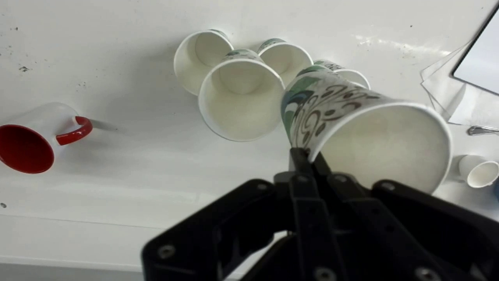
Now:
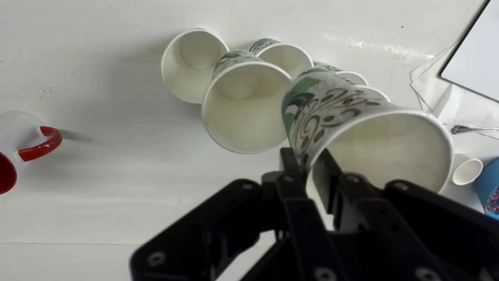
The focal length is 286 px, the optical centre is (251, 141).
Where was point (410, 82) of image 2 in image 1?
[421, 81]
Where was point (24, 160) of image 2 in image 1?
[60, 144]
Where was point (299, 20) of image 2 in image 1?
[306, 21]
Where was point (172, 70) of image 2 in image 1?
[185, 67]
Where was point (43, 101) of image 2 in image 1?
[78, 94]
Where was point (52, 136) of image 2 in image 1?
[84, 124]
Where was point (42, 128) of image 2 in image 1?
[76, 117]
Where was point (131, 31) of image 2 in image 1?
[152, 32]
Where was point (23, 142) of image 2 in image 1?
[61, 129]
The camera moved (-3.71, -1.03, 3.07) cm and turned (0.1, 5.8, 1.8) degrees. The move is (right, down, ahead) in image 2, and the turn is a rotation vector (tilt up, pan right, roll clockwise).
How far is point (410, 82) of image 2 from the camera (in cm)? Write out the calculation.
Match in image 1: (421, 81)
Lens distortion: small
Without the rotation = (421, 81) rotated by (-0.1, -5.8, -1.8) degrees = (382, 80)
Parallax in x = 382 - 410 = -28 px
Pixels from centre = 382 - 251 = 131 px
Depth = (focal length * move right - pixels from centre * move ahead) / parallax = (286 * (-3.71) - 131 * 3.07) / (-28) = (-1061.06 - 402.17) / (-28) = -1463.23 / (-28) = 52.3 cm
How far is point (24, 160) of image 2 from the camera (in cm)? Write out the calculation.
Match in image 1: (60, 144)
Lens distortion: small
Without the rotation = (60, 144) rotated by (-0.1, -5.8, -1.8) degrees = (15, 152)
Parallax in x = 15 - 24 = -9 px, too small to triangulate
Depth by eye: about 38.2 cm
